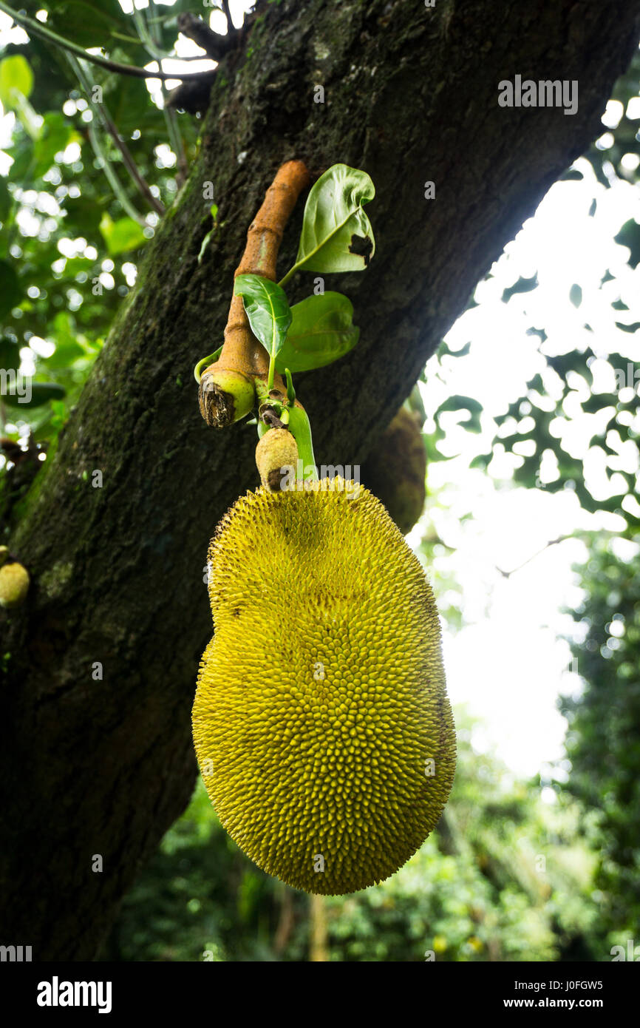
(1) I'm trying to tell which is farther from the camera, the jackfruit near 323,688 or the broad green leaf near 337,223.
Solution: broad green leaf
(2) Of the two, the thick brown stem near 239,325 and the surface at 354,112, which one is farther back?
Solution: surface at 354,112
(3) Please tell me the depth of the surface at 193,274 as seen from the camera. Report lengths in cm. Digits only.
Solution: 113.4
(4) Estimate how far from the lens the surface at 286,699 is. Report lengths in cm. Digits only.
Solution: 79.1
(5) So is the surface at 392,688 further from the camera than 200cm, would you say? Yes or no?
Solution: No.
(6) What is the distance between the jackfruit near 323,688 and the thick brown stem near 239,325, measured point to point, in cm? Digits only.
Solution: 33.8
